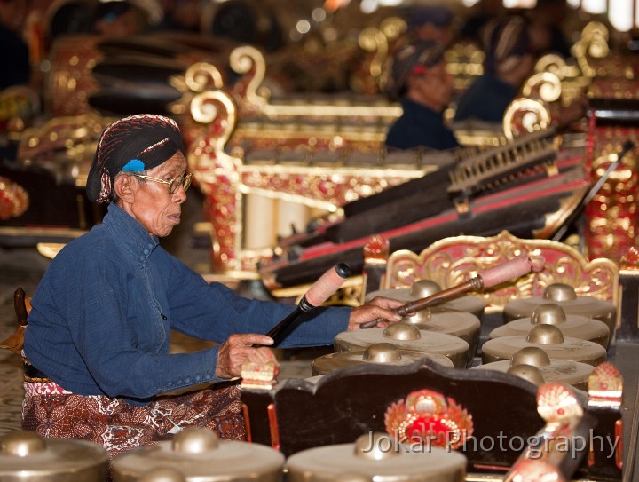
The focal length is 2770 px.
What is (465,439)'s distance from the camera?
4328mm

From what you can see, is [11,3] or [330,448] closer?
[330,448]

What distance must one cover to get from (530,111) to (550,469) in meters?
5.36

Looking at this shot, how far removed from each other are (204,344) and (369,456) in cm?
408

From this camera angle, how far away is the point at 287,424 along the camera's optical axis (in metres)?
4.41

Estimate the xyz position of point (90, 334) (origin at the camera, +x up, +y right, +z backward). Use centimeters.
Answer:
(-15, -38, -459)

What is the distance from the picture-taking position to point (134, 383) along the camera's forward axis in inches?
179

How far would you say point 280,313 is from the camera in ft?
17.7

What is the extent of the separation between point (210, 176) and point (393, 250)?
6.71ft

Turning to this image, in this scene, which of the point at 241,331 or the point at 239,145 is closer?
the point at 241,331

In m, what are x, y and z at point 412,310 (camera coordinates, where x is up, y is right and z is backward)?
(-0.14, 0.18, -5.49)

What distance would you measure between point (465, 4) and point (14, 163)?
11.8 m

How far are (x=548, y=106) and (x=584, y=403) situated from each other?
4725 millimetres

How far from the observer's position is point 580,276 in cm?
654

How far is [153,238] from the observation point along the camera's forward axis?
495cm

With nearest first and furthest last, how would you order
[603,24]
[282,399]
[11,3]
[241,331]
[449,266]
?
[282,399]
[241,331]
[449,266]
[11,3]
[603,24]

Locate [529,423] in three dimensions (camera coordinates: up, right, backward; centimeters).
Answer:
(-28, 32, -429)

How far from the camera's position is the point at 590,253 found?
8711 mm

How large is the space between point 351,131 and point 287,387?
762 cm

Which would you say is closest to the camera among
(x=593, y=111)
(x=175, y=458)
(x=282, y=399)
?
(x=175, y=458)

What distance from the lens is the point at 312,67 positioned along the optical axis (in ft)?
56.0

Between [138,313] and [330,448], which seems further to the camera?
[138,313]

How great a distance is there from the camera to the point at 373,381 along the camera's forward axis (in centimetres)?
433
